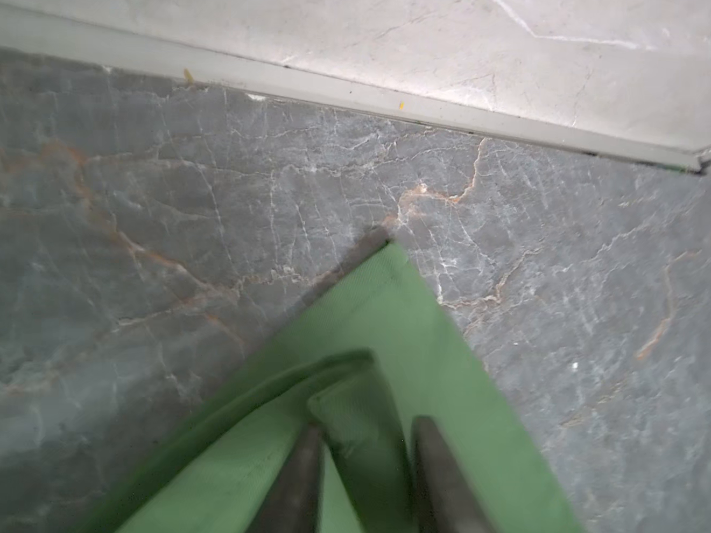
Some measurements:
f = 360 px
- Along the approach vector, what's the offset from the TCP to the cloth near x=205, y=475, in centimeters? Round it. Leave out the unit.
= 2
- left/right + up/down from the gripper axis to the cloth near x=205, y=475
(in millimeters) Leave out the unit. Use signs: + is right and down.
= -61, 47
